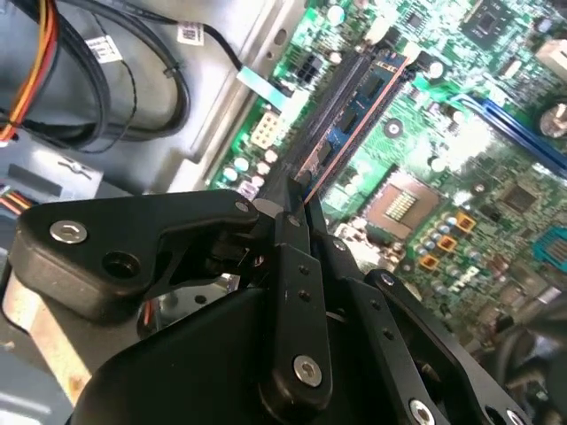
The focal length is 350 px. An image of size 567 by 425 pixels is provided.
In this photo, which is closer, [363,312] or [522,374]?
[363,312]

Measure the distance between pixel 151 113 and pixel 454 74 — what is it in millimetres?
185

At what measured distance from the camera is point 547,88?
206 millimetres

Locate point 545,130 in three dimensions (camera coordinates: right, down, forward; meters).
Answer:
(0.161, -0.050, 0.213)

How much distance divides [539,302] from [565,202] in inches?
2.82

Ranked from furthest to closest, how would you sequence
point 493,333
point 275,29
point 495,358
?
1. point 493,333
2. point 495,358
3. point 275,29

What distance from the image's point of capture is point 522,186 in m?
0.235

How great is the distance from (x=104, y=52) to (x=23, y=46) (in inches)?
1.91

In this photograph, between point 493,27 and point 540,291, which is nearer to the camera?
point 493,27

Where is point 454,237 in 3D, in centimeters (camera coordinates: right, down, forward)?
(12.3, 1.9, 25.0)

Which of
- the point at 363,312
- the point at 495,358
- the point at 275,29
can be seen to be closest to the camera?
the point at 363,312

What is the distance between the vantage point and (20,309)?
6.9cm

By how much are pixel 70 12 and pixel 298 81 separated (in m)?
0.132

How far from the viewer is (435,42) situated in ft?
0.637

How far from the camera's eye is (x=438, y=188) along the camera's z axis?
0.233 metres

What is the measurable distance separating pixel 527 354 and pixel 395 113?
16.9cm

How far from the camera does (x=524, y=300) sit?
26.2 cm

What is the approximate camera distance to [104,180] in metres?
0.238

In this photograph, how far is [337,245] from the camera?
0.128m

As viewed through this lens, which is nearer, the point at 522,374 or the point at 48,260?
the point at 48,260

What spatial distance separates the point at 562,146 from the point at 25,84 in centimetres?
30.0

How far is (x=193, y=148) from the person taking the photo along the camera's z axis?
0.758ft

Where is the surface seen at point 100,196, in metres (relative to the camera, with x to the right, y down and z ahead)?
(-0.116, -0.010, 0.221)
